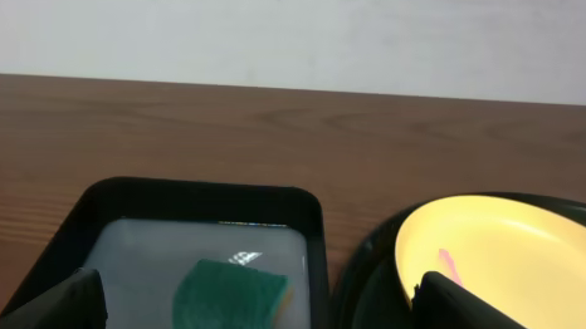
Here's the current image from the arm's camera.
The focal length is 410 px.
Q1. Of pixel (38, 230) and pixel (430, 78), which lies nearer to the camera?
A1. pixel (38, 230)

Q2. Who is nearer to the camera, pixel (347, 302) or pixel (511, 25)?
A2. pixel (347, 302)

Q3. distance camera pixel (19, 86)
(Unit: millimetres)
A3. 556 mm

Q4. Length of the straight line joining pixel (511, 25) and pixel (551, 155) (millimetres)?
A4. 181 mm

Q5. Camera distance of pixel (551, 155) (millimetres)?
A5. 487 mm

